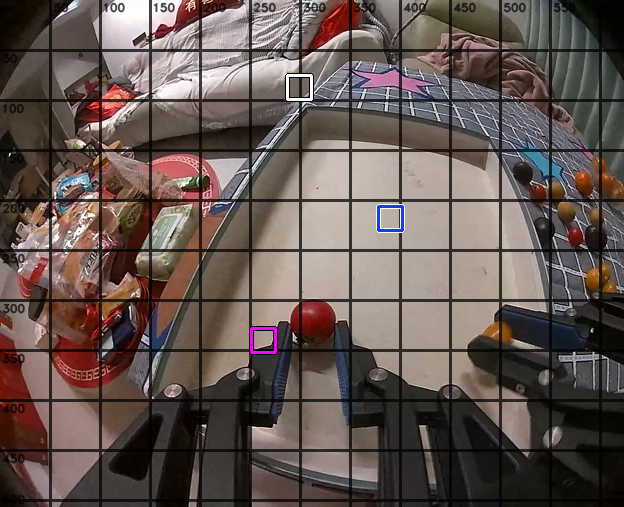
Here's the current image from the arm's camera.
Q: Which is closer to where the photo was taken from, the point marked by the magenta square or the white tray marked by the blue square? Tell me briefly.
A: The point marked by the magenta square sits closer.
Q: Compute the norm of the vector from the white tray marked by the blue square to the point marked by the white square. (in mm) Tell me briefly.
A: They're about 986 millimetres apart.
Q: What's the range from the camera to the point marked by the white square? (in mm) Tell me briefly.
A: Its depth is about 820 millimetres.
